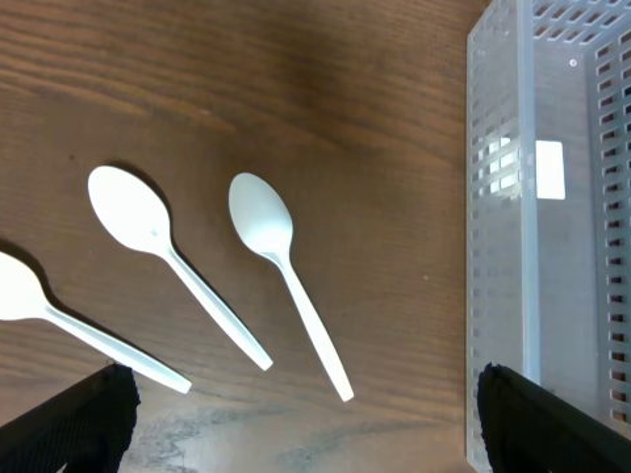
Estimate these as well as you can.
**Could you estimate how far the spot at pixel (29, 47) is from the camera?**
11.2 in.

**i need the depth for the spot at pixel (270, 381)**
11.1 in.

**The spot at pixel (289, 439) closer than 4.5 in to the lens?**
No.

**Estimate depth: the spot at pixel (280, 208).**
11.5 in.

